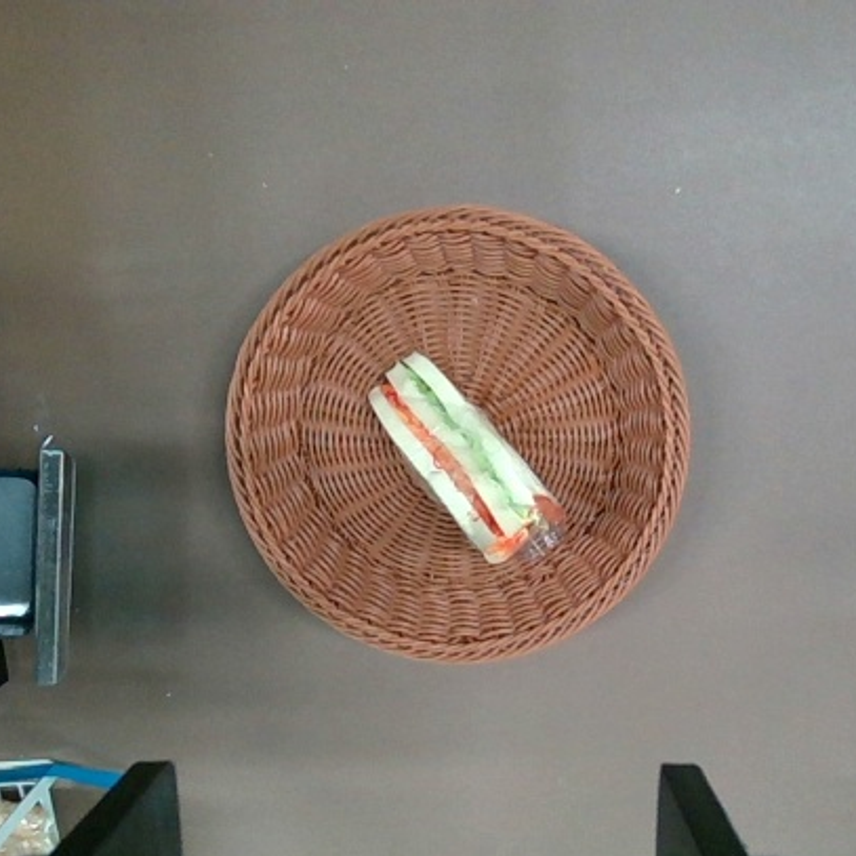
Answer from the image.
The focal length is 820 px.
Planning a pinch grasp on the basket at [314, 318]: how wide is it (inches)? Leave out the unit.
11.6
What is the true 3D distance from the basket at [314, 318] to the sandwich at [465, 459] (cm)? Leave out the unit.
13.7
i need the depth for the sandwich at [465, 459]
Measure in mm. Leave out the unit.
485
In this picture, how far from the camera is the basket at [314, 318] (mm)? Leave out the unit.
517
